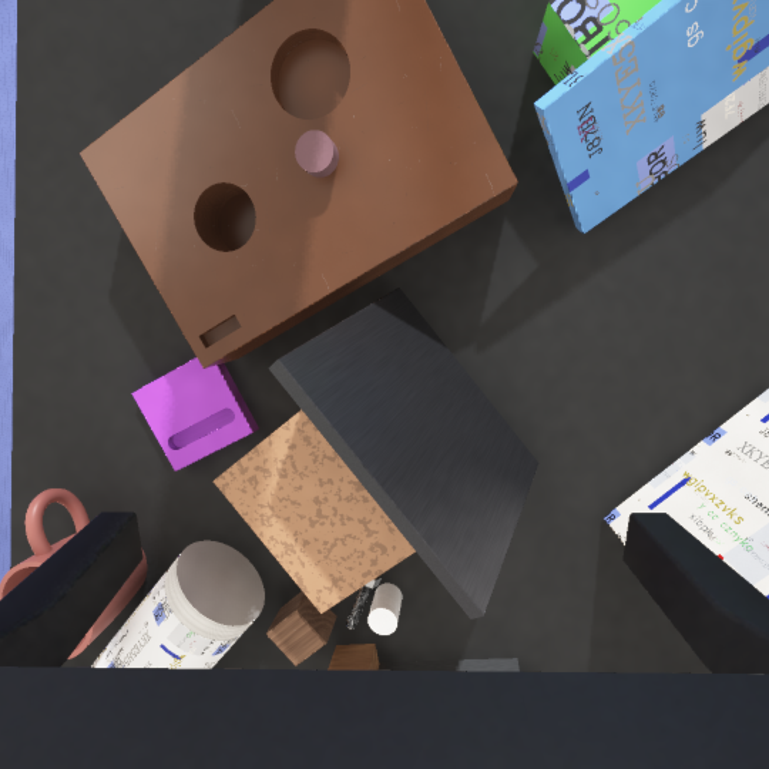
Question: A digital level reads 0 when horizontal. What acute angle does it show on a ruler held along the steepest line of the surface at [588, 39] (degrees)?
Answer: 0

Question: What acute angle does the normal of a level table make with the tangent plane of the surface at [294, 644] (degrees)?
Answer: 90

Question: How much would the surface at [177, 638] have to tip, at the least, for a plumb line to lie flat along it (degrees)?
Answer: 88

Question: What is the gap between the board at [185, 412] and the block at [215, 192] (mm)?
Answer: 11

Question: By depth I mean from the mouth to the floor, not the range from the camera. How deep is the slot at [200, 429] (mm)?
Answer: 7

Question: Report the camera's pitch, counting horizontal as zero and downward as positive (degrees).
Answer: 77

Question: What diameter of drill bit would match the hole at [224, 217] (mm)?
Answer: 38

